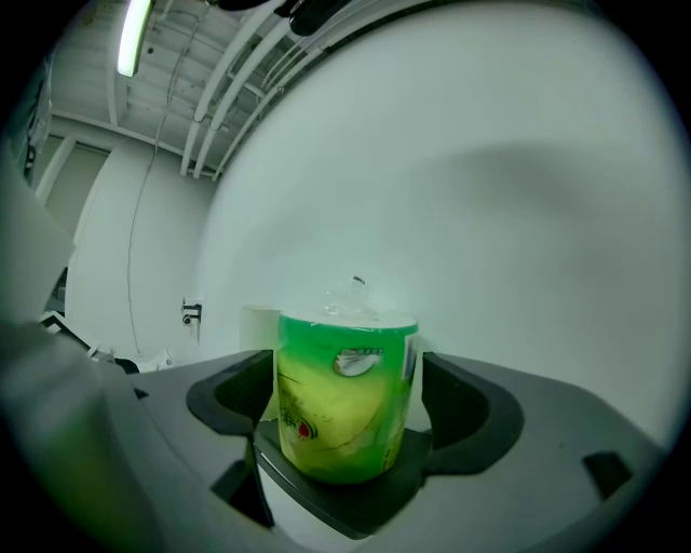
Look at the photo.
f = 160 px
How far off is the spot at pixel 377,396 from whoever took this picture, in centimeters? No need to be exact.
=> 5 centimeters from the camera.
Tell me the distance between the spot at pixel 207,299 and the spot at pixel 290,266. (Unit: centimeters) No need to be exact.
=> That's roughly 70 centimeters.
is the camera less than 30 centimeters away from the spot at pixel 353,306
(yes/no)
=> yes
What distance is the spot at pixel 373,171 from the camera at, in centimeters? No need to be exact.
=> 18 centimeters from the camera.
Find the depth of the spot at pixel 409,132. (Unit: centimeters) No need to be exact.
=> I'd estimate 15 centimeters.
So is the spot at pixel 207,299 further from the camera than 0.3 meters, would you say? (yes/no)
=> yes
